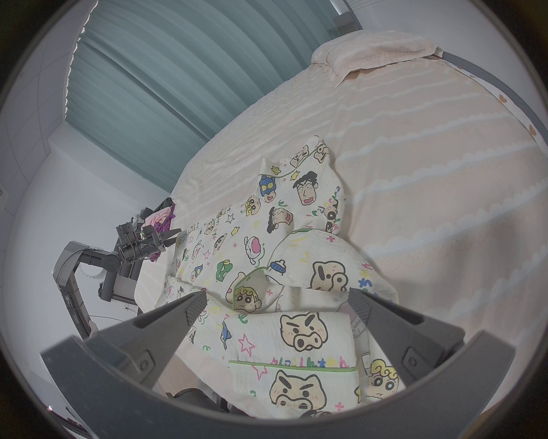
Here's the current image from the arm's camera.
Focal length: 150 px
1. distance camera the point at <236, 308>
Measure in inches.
7.0 inches.
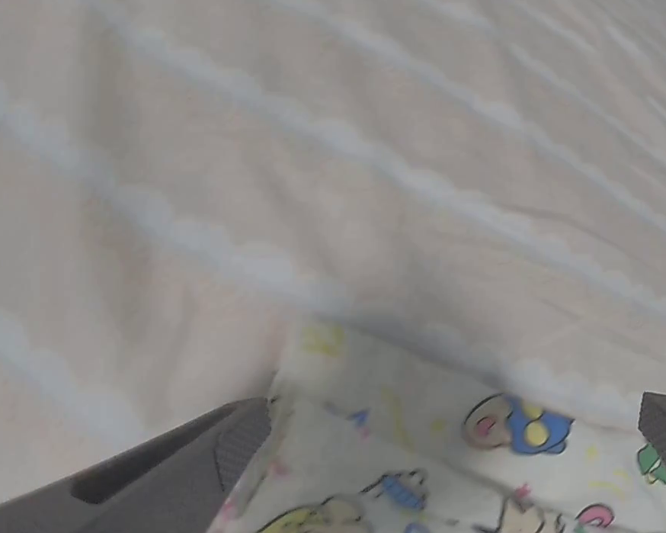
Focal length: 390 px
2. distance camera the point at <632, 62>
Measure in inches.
11.9 inches.
